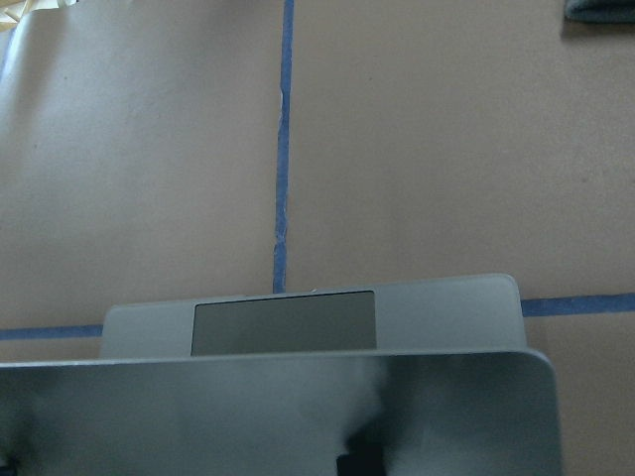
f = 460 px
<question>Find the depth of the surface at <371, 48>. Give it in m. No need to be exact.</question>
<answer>0.37 m, roughly.</answer>
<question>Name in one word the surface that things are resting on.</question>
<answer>table</answer>
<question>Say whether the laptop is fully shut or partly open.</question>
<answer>partly open</answer>
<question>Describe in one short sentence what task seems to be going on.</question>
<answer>The laptop seems to be being opened or closed.</answer>
